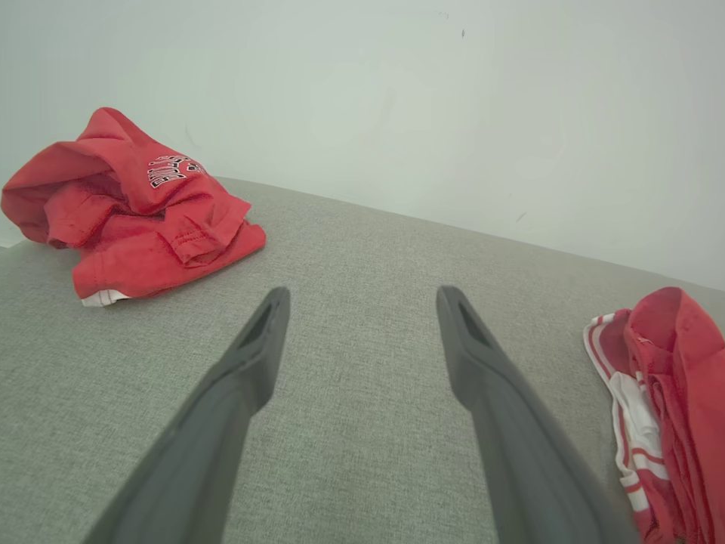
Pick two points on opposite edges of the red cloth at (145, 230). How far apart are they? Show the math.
True size: about 12.7 cm
Edge pixels: (67, 142), (190, 280)
Size in pixels = sqrt((190 - 67)^2 + (280 - 142)^2) = 185 px
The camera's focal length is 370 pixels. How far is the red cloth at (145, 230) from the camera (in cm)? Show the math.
Depth = focal length * true size / size in pixels = 370 * 12.7 / 185 = 25.4 cm
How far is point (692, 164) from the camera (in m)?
0.573
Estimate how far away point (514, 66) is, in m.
0.530
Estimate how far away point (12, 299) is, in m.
0.262
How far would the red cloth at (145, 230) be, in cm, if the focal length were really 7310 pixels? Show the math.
Depth = focal length * true size / size in pixels = 7310 * 12.7 / 185 = 501.8 cm
